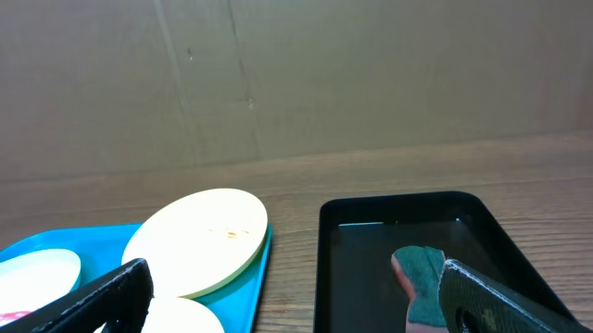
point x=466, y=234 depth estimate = 35.0 centimetres
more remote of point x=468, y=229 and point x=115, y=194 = point x=115, y=194
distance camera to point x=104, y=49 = 59.9 centimetres
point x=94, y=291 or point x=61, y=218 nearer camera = point x=94, y=291
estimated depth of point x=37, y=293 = 36.8 centimetres
